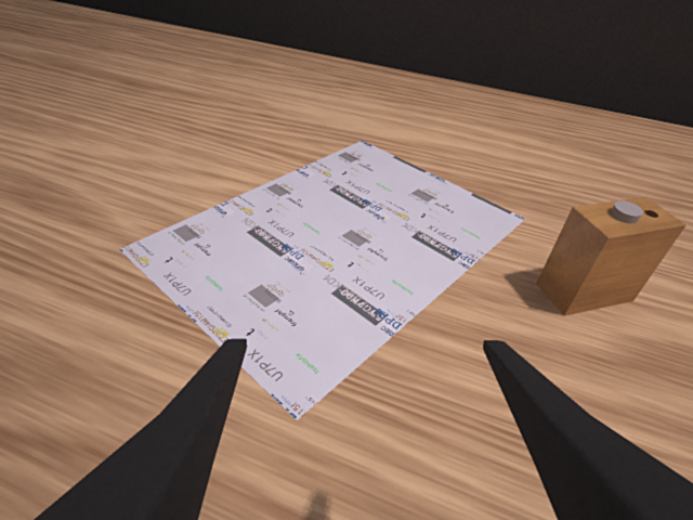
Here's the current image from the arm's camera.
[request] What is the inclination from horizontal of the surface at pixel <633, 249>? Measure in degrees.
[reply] 90
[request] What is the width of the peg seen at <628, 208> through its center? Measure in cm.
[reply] 1.8
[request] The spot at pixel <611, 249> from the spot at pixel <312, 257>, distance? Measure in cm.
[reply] 21.6
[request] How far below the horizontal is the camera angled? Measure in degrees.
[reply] 41
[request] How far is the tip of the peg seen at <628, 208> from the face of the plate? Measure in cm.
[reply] 0.6
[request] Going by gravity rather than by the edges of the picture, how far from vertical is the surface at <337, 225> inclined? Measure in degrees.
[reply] 90
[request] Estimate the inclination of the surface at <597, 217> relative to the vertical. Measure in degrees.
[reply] 90
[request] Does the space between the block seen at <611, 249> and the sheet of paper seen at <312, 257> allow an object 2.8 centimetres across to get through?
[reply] Yes.
